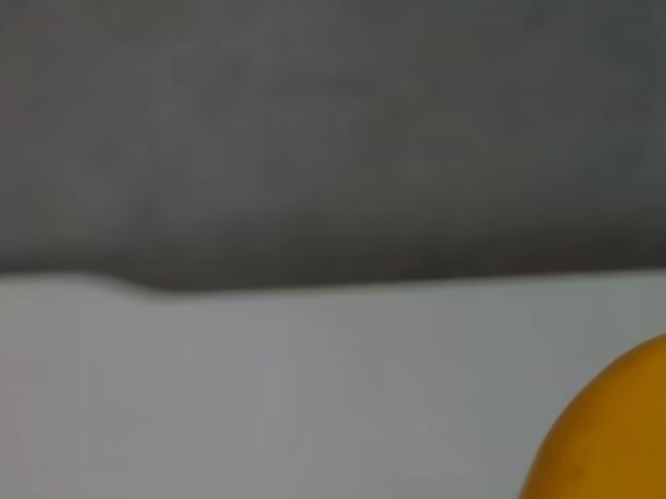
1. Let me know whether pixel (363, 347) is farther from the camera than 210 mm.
yes
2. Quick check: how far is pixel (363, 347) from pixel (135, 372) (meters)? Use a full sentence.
The segment joining pixel (363, 347) and pixel (135, 372) has a length of 0.107 m.
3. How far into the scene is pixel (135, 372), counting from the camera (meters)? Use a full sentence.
Pixel (135, 372) appears at a camera distance of 0.479 m.
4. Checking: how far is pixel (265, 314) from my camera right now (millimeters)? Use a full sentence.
Along the camera's viewing axis, pixel (265, 314) is 523 mm out.
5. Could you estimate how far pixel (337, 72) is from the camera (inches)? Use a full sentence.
The distance from the camera to pixel (337, 72) is 21.2 in.
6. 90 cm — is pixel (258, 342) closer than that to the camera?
yes
